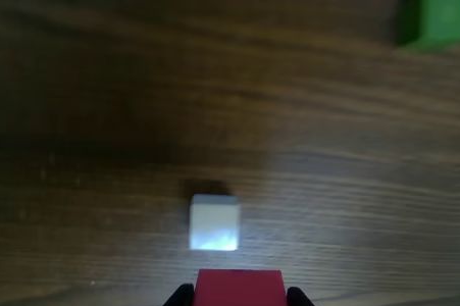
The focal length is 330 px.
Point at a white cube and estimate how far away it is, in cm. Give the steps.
Position in the image: (213, 221)
Edges: (214, 194), (214, 250)
Span in the image = 250 - 194 = 56 px
Real span ~ 3.2 cm
Distance from the camera = focal length * real span / span in the image = 330 * 3.2 / 56 = 18.9 cm
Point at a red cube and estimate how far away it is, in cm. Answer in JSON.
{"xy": [237, 305], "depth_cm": 8.4}
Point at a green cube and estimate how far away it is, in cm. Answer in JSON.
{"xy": [437, 20], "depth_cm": 17.5}
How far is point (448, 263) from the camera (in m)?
0.226
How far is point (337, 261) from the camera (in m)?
0.218
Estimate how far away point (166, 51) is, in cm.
18.9
